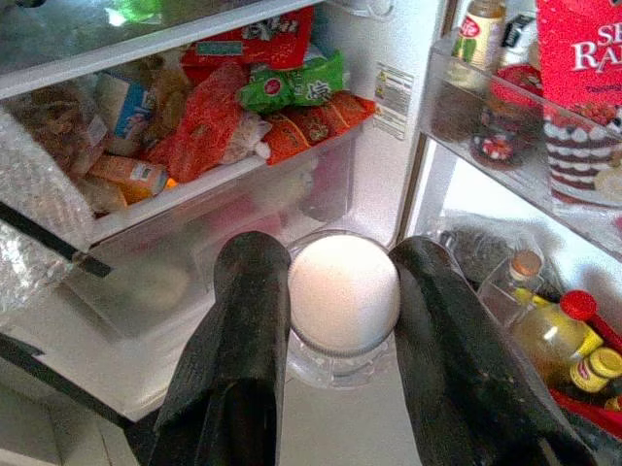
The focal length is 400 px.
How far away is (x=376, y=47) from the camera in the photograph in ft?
1.741

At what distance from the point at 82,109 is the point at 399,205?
0.476 metres

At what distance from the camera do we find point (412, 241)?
0.095 metres

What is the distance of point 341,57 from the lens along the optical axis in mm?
511

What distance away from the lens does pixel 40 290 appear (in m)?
0.249

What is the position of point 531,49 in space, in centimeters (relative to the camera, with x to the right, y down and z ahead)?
(19.0, -15.9, 34.5)

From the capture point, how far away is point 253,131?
0.517 meters

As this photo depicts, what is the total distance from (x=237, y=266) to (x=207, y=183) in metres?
0.458

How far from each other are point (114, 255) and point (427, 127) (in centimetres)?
41.5

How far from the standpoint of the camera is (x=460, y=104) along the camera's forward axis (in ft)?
1.292

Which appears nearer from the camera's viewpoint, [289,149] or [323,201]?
[289,149]

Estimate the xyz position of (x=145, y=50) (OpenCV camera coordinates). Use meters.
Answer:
(-0.163, -0.172, 0.378)

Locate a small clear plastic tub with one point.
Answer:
(345, 295)

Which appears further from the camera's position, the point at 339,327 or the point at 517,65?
the point at 517,65

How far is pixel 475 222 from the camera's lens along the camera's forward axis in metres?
0.585

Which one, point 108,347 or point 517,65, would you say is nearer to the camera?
point 517,65

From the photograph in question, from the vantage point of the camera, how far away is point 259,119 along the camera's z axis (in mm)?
530

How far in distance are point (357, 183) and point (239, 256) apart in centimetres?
64.6
